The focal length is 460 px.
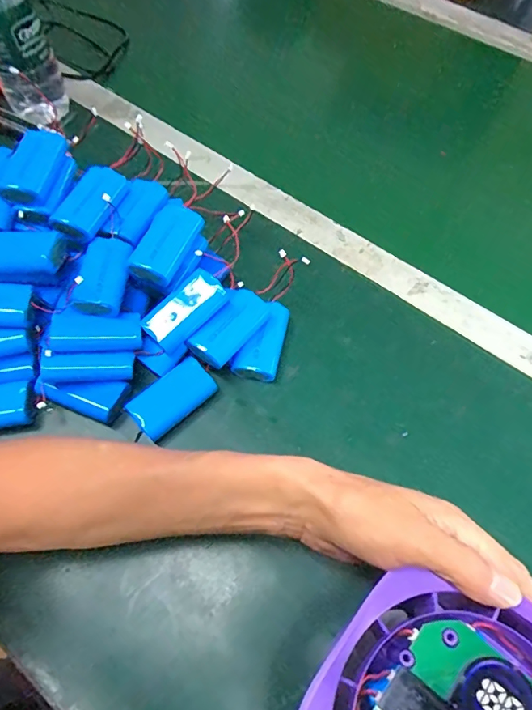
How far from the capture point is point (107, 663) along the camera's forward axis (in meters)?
0.290

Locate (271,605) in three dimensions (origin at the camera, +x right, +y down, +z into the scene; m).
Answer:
(0.004, 0.169, 0.311)

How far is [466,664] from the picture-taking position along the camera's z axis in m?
0.216

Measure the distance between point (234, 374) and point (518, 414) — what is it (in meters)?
0.233

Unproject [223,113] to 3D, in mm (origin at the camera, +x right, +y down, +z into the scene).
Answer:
(-75, -428, 836)

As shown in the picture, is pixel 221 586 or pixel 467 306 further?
pixel 467 306

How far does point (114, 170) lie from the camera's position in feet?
1.321

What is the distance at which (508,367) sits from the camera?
1.286 feet

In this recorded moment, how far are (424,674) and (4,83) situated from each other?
666 mm

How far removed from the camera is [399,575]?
23.0cm

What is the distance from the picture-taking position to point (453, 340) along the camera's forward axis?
0.400 meters

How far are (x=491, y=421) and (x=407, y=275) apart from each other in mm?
153

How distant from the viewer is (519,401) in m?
0.378

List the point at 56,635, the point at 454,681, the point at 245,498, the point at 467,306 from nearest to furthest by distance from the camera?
the point at 454,681 < the point at 245,498 < the point at 56,635 < the point at 467,306

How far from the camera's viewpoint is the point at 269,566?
32.0 centimetres

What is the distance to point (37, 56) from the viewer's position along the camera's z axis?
48.9 centimetres

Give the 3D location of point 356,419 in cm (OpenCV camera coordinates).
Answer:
(7.3, 5.2, 37.2)

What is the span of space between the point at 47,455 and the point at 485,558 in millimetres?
250

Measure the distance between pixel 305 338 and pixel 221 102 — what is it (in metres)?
0.627

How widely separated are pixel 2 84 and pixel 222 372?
441mm

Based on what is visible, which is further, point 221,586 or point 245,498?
point 221,586

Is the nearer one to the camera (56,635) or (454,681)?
(454,681)

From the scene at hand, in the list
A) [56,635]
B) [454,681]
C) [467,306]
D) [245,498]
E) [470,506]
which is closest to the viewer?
[454,681]
